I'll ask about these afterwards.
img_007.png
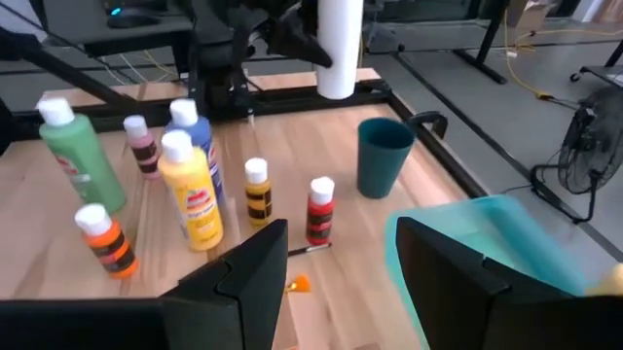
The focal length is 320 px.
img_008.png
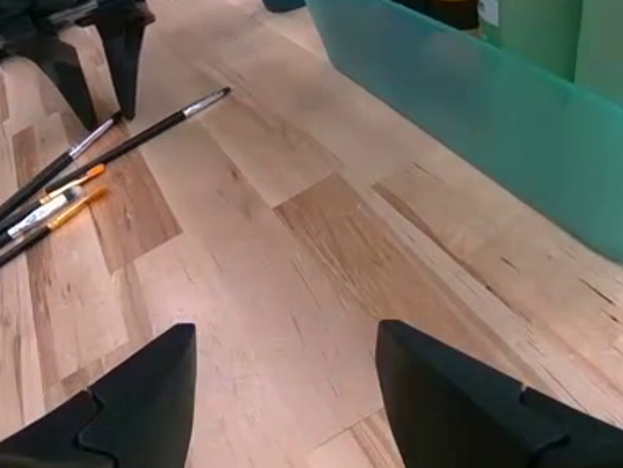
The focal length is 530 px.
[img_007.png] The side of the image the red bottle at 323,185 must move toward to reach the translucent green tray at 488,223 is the right.
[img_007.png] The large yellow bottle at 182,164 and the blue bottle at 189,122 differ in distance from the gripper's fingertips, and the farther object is the blue bottle.
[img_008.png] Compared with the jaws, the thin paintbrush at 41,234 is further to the left in the image.
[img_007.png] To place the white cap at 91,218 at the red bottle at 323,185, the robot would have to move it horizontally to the right in the image.
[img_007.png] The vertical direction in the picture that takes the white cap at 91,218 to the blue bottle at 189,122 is up.
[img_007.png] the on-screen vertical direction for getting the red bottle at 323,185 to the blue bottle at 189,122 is up
